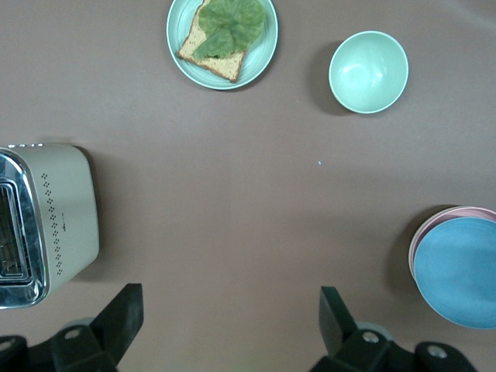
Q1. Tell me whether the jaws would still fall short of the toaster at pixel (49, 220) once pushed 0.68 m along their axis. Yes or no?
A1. no

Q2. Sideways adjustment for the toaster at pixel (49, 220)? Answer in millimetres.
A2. For the toaster at pixel (49, 220): 302 mm left.

